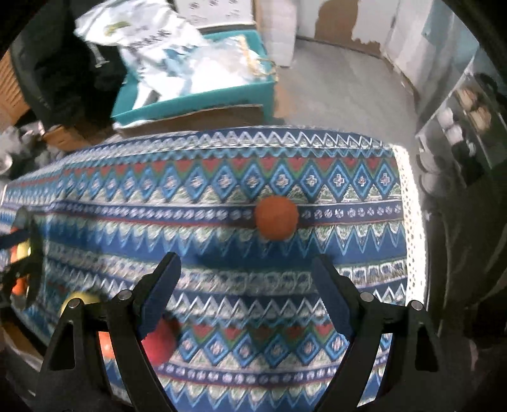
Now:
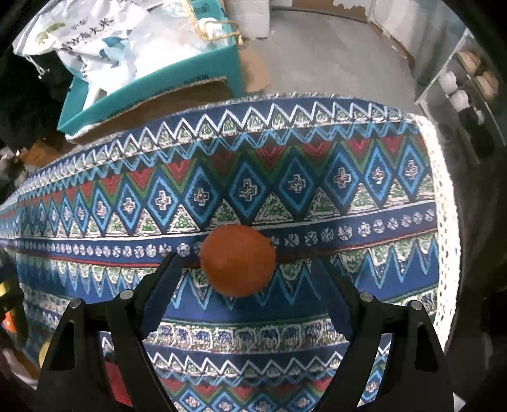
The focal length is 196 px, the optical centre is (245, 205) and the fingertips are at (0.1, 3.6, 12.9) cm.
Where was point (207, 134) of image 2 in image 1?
[260, 144]
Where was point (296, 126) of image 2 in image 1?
[313, 147]
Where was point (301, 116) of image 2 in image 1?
[317, 141]
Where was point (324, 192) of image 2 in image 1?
[327, 187]
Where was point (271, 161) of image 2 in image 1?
[297, 165]
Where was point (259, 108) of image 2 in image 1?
[293, 133]
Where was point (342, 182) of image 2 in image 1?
[338, 182]
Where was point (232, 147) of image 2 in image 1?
[275, 154]
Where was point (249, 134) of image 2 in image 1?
[286, 148]
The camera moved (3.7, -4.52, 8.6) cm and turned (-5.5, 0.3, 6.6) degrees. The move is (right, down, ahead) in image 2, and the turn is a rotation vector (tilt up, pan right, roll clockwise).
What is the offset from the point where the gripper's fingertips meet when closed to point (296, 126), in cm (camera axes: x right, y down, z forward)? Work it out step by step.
Match in image 1: (313, 147)
Lens distortion: too large to triangulate
Estimated depth: about 13.8 cm
Right of the camera: about 3.9 cm
Down from the camera: about -6.0 cm
Offset = (right, down, depth) - fingertips = (3.9, -6.0, 13.8) - (0.1, 3.6, 12.9) = (3.8, -9.6, 0.9) cm
Between the fingers? no
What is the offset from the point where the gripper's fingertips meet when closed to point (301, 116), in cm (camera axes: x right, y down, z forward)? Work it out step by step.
Match in image 1: (317, 141)
Lens distortion: too large to triangulate
Estimated depth: about 13.7 cm
Right of the camera: about 4.4 cm
Down from the camera: about -6.9 cm
Offset = (right, down, depth) - fingertips = (4.4, -6.9, 13.7) - (0.1, 3.6, 12.9) = (4.3, -10.5, 0.8) cm
Between the fingers? no
